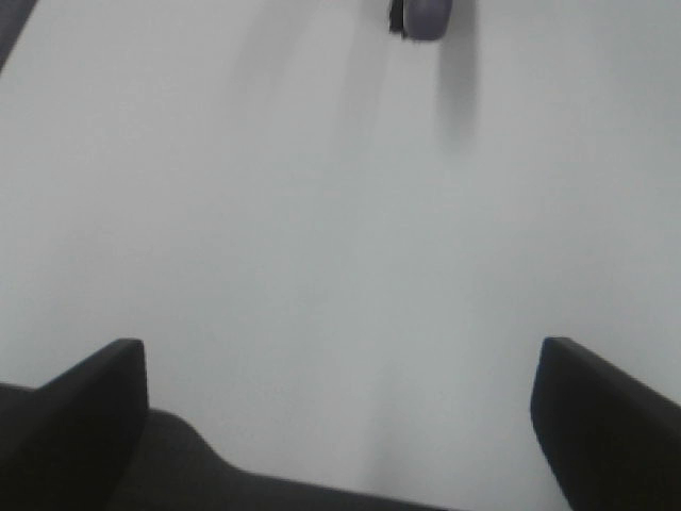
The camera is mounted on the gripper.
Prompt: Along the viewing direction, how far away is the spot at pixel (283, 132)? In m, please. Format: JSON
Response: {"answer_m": 0.421}

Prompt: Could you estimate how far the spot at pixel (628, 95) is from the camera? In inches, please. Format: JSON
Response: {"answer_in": 17.3}

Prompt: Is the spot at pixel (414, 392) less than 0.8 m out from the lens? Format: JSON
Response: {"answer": true}

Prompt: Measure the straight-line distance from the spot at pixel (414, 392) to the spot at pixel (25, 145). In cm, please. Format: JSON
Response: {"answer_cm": 34.1}

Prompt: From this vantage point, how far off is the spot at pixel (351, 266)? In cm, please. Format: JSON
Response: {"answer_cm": 37.0}

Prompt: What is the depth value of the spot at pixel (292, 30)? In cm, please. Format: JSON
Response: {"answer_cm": 47.0}

